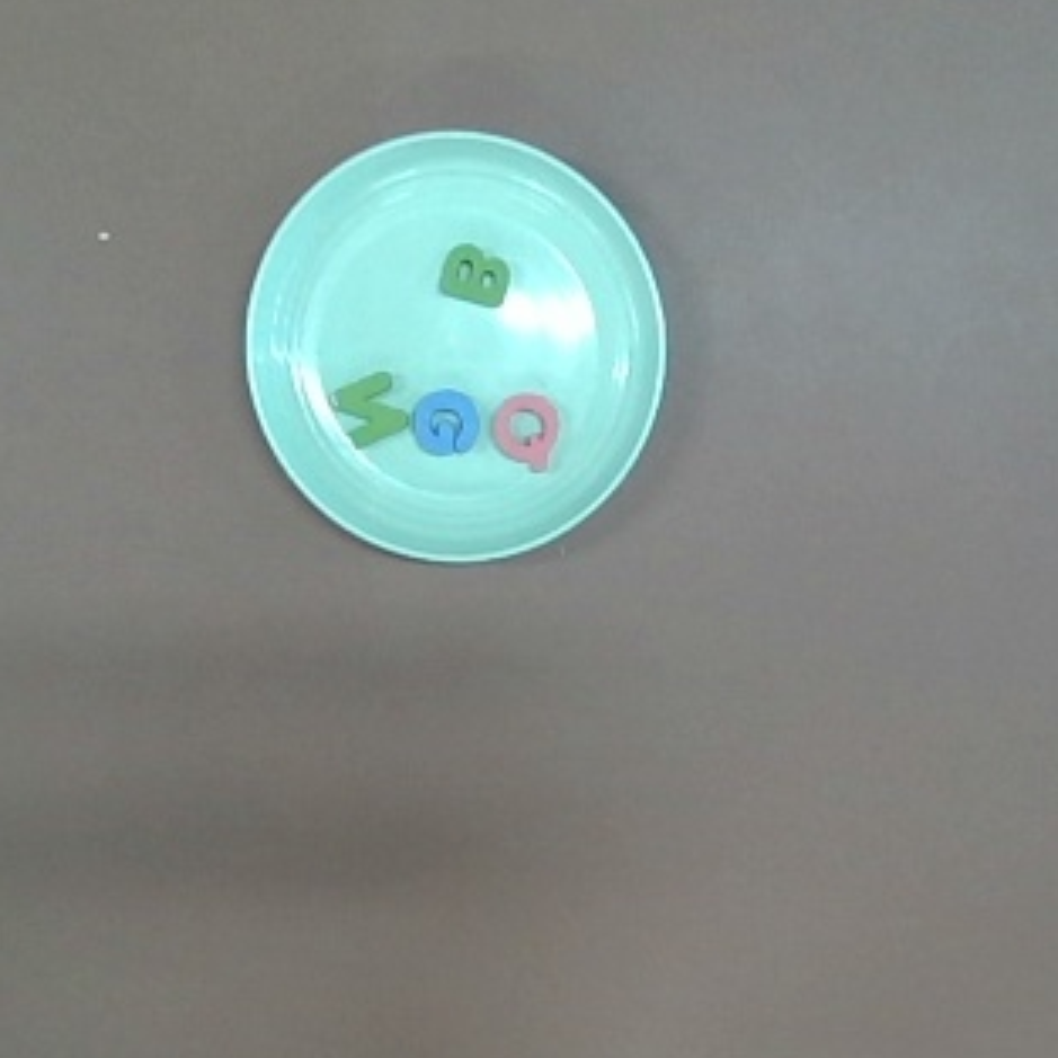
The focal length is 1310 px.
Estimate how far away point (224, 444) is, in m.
0.654
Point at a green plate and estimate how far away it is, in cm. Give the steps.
Location: (458, 309)
Edges: (456, 133), (456, 559)
Size in pixels = 559 - 133 = 426 px
Physical size ~ 19.9 cm
Distance from the camera = focal length * physical size / size in pixels = 1310 * 19.9 / 426 = 61.2 cm
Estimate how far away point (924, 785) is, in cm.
67.9
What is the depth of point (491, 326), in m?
0.636
